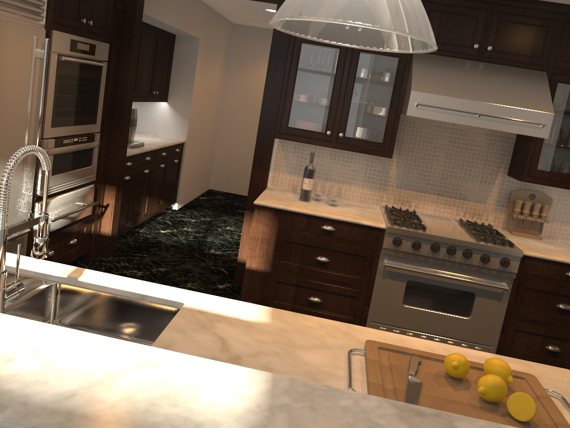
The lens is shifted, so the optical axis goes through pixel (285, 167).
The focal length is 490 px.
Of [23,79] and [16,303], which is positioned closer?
[16,303]

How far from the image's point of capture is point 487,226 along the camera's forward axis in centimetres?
378

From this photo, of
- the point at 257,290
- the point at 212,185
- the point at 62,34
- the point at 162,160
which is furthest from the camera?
the point at 212,185

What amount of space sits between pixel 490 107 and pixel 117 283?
2.58m

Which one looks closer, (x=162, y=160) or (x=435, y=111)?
(x=435, y=111)

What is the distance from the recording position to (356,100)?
11.9 feet

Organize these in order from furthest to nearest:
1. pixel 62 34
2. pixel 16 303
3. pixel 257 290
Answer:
pixel 257 290, pixel 62 34, pixel 16 303

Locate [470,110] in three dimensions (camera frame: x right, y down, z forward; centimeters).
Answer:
(123, -38, 326)

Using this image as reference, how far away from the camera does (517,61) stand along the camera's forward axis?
3.46m

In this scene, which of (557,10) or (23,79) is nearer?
(23,79)

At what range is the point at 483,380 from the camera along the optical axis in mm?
1382

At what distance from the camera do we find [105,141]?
13.5ft

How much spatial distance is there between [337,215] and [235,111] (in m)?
4.50

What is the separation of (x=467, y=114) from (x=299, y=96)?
1198mm

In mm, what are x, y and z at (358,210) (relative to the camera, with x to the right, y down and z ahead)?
(560, 325, 3729)

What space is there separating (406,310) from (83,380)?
287 centimetres

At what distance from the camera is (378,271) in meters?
3.44

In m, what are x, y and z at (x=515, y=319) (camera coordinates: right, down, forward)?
(1.59, 1.05, 3.39)

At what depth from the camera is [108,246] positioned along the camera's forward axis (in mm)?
4325

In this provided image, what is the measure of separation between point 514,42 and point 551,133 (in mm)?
699

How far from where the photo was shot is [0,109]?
110 inches

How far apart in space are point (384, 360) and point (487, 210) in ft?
8.92

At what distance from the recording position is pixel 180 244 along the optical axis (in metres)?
5.02
